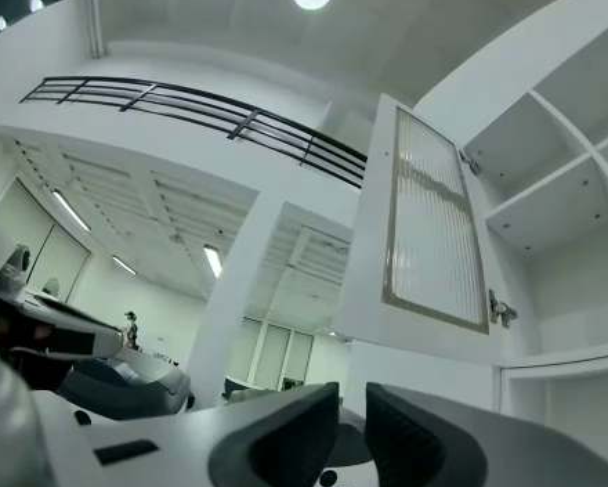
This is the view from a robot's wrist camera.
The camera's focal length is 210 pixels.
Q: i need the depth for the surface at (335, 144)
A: I'd estimate 2.60 meters.
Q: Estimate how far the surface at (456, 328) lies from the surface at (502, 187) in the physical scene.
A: I get 0.68 meters.
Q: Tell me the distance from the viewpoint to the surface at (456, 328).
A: Maybe 0.22 meters.
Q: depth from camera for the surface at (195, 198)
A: Estimated at 2.52 meters.
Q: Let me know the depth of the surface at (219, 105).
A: 2.49 meters or so.
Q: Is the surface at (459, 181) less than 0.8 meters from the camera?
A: Yes.
